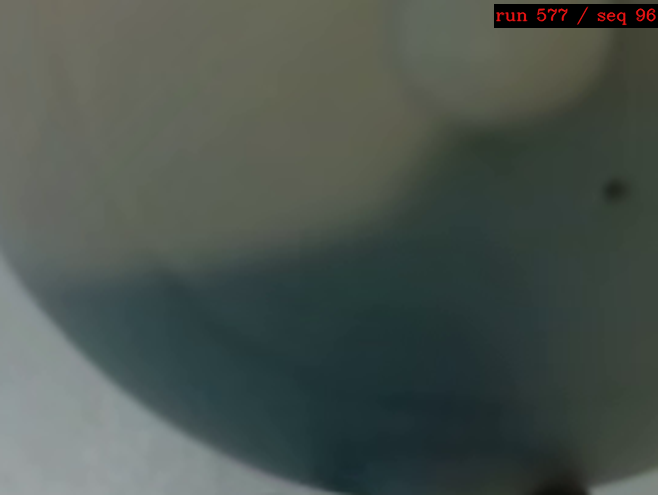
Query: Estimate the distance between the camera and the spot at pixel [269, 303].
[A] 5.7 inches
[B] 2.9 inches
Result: [A]
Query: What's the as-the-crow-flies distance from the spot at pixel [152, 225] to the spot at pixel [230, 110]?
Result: 0.5 inches
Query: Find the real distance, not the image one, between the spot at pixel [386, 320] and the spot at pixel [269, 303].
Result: 0.5 inches
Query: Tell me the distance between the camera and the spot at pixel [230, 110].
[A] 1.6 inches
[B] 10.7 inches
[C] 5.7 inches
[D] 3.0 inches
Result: [C]
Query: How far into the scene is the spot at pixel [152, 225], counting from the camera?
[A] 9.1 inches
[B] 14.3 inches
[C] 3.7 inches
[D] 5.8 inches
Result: [D]
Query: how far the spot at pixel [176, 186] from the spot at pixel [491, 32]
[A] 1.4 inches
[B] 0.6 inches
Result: [A]
